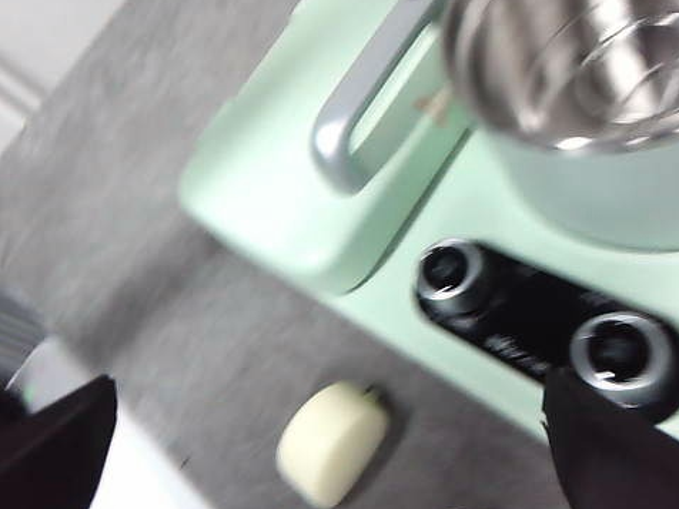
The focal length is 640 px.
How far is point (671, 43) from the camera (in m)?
0.266
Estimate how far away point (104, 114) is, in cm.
72.1
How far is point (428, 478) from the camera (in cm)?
34.2
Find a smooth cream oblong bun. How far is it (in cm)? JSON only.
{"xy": [328, 442], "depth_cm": 33.7}
